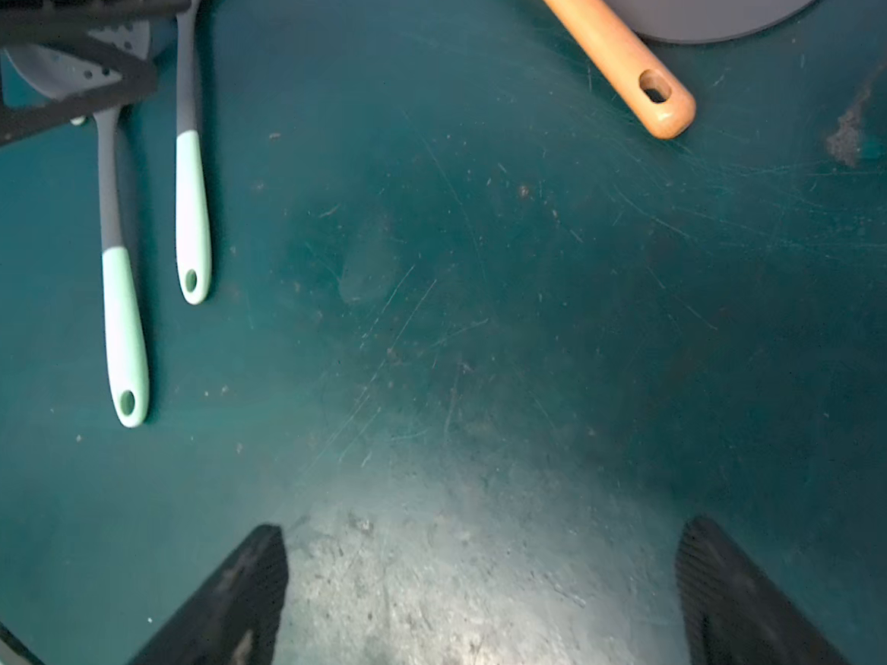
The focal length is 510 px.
**Compute the x-y correction (end-effector frame, no approach) needed to point the gripper at the wooden handle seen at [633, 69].**
Right: 0.074 m / up: 0.058 m.

**Distance from the jaw tips to the wooden handle along the approach axis?**
Approximately 0.181 m.

